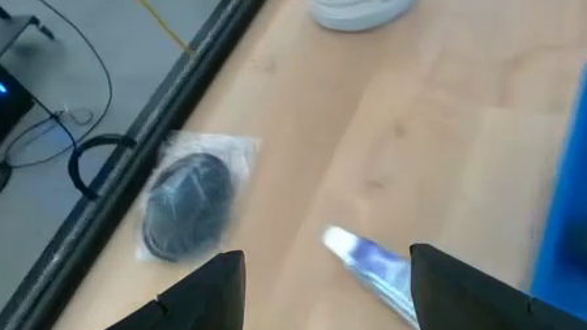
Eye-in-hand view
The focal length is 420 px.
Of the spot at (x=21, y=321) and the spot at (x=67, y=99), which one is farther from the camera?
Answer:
The spot at (x=67, y=99).
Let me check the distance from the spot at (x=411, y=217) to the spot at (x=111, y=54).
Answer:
224.3 cm.
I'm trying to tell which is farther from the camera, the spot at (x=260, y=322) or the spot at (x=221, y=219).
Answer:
The spot at (x=221, y=219).
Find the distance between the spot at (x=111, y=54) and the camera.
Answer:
218.6 cm.
